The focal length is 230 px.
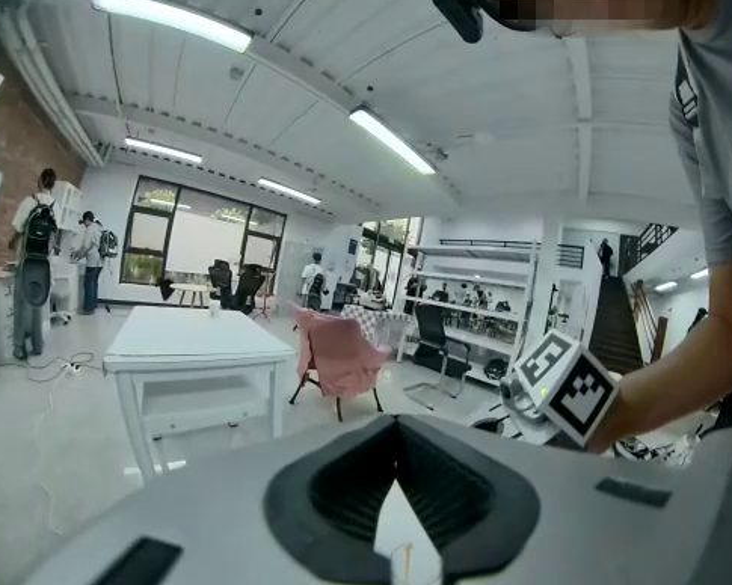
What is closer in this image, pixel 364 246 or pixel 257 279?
pixel 257 279

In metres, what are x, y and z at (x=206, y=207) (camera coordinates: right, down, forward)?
(-3.278, -1.760, 4.100)

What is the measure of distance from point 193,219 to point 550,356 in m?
5.489

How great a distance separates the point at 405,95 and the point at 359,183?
2.090 meters

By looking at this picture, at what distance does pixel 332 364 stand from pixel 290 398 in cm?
66.7

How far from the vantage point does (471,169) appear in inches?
100.74

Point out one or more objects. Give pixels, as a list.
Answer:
- cup [406,579]

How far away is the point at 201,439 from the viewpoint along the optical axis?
1.038m

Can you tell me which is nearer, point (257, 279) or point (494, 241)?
point (257, 279)

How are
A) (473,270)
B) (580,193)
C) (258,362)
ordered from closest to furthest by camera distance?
(258,362) → (580,193) → (473,270)

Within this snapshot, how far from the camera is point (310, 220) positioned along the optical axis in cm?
546.0

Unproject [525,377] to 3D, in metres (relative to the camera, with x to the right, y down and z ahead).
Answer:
(0.144, 0.077, 0.169)

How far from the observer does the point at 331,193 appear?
393.9cm

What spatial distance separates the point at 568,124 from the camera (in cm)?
124.5

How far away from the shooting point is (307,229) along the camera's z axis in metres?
5.459

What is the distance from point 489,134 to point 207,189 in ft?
15.850

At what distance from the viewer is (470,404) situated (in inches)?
78.80

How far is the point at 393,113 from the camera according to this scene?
1.917m
